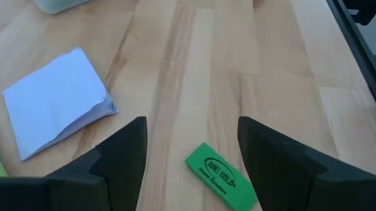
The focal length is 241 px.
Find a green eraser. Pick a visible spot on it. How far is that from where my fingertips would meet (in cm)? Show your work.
Where the fingertips would meet: at (193, 128), depth ≈ 11.0 cm
Green eraser: at (221, 177), depth ≈ 15.4 cm
Forward = object depth - fingertip depth = 15.4 - 11.0 = 4.4 cm
Right of the fingertips ≈ 2.2 cm
Down from the fingertips ≈ 4.0 cm
Straight-line distance = √(forward² + right² + down²) = √(4.4² + 2.2² + 4.0²) = 6.3 cm
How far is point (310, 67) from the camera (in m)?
0.222
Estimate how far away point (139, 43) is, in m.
0.248
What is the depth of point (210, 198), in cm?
15.0
